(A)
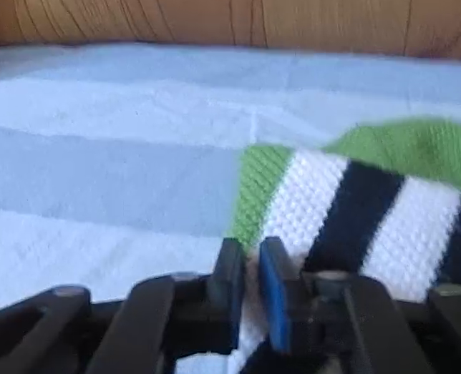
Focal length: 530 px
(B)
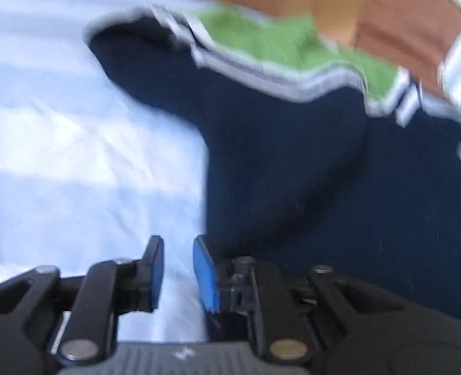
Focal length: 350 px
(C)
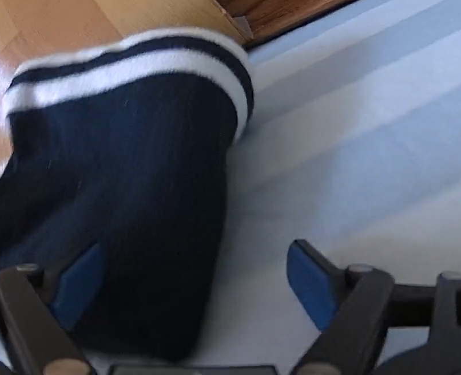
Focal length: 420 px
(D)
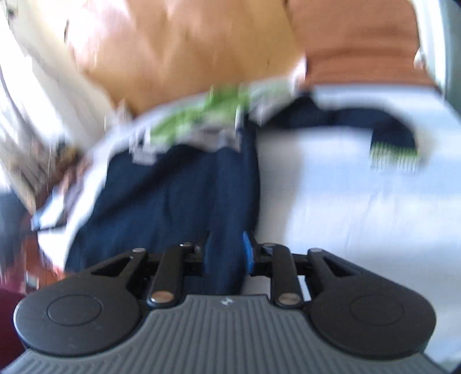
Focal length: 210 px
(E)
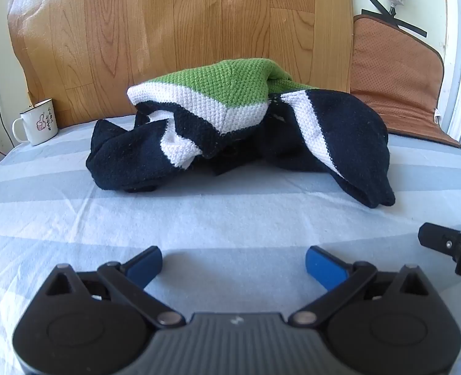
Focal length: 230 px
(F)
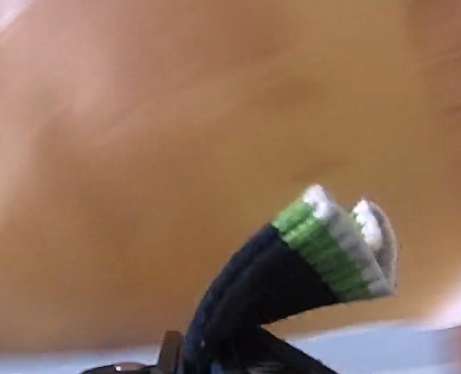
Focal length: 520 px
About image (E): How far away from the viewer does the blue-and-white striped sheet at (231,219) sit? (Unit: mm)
180 millimetres.
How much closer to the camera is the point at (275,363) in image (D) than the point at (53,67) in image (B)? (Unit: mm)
237 millimetres.
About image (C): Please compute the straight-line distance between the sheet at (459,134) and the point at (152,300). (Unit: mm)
136 millimetres.
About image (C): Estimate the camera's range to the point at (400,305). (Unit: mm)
85 millimetres.
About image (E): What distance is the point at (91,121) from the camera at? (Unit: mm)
397 millimetres.
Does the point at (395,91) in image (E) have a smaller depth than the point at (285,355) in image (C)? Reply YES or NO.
NO.
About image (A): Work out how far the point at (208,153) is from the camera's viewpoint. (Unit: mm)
249 millimetres.
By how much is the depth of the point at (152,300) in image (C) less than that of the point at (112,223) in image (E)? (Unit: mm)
29 millimetres.
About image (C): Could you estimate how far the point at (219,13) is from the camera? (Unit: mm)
362 millimetres.
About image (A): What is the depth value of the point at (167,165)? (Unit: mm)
244 millimetres.
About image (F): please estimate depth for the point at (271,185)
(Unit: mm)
333 millimetres.
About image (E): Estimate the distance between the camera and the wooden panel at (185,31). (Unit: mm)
329 millimetres.
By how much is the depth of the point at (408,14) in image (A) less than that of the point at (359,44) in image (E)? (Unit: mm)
57 millimetres.
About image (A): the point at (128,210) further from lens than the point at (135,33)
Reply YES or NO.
NO.
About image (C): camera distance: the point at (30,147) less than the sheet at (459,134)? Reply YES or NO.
NO.
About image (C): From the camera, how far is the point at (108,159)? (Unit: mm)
214 millimetres.
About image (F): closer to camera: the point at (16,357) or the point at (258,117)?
The point at (258,117).
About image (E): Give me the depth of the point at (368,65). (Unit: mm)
363 millimetres.
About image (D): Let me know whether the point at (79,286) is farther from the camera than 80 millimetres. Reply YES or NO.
NO.
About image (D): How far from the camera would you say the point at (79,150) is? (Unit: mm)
794 millimetres.
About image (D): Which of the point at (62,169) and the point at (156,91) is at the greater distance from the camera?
The point at (62,169).
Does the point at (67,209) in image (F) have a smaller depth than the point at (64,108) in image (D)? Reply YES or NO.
YES.
